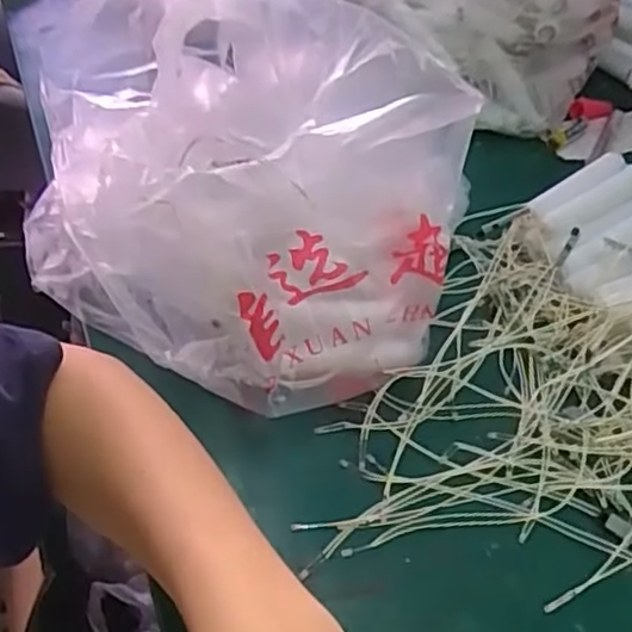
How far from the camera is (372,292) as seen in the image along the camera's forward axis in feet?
1.513

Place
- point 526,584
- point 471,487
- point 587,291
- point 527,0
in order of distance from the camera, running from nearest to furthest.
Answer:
1. point 526,584
2. point 471,487
3. point 587,291
4. point 527,0

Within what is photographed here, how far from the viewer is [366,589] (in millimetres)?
373

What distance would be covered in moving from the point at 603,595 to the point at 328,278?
223 mm

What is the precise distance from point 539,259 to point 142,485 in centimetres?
36.1

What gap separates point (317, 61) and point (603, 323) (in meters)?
0.234

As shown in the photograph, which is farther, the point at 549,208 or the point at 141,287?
the point at 549,208

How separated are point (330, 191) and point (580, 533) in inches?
8.94

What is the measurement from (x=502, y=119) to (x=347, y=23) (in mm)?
280

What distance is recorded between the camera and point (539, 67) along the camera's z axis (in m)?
0.700

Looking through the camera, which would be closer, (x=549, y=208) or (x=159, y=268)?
(x=159, y=268)

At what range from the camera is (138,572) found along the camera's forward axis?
3.492 ft

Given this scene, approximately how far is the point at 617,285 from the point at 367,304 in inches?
6.61

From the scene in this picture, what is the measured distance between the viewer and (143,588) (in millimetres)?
1031

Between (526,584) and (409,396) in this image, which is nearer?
(526,584)

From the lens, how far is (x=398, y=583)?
378 millimetres

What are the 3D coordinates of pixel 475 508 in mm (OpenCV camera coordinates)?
(88, 107, 414)

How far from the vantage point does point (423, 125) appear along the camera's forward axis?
0.408m

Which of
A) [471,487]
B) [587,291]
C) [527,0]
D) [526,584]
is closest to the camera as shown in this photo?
[526,584]

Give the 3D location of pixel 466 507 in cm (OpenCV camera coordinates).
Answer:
(8.4, 10.6, 41.4)

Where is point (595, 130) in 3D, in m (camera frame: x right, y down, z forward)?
(0.252, -0.166, 0.704)

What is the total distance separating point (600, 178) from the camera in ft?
1.790

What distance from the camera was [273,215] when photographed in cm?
40.2
